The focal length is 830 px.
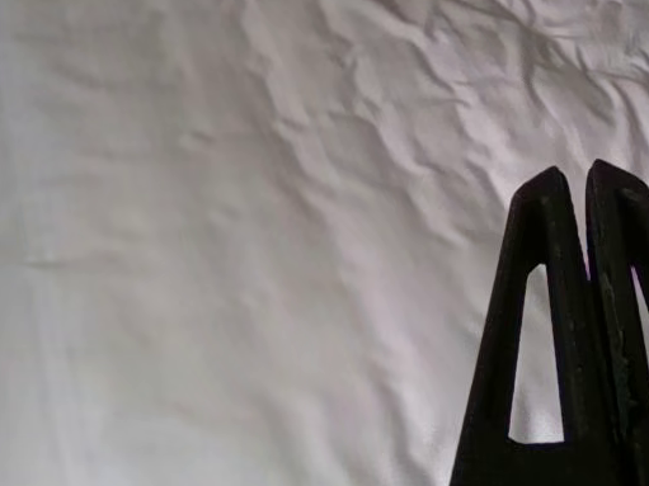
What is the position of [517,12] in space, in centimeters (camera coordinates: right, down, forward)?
(16.6, -20.0, 68.6)

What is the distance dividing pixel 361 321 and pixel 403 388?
53 millimetres

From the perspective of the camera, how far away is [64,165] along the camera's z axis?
60.3 cm

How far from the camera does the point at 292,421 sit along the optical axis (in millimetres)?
497

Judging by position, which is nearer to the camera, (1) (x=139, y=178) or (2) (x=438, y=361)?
(2) (x=438, y=361)

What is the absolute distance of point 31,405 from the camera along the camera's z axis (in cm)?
51.6

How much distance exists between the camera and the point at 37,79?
645mm

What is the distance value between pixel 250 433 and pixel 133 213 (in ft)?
0.574

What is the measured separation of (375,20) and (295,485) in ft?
1.245

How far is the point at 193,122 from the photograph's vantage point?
2.033ft

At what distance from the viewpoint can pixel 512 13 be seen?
2.244 ft

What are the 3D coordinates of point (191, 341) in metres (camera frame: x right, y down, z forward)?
(-0.077, 0.060, 0.528)

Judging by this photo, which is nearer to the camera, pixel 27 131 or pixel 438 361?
pixel 438 361

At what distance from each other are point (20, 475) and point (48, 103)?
26.6cm

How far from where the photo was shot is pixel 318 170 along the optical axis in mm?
596

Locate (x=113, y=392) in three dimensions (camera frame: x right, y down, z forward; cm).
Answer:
(-11.8, 8.7, 51.3)

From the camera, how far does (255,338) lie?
52.7cm

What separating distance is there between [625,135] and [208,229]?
1.029 feet

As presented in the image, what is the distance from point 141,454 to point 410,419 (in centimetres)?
15.2

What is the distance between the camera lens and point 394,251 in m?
0.558
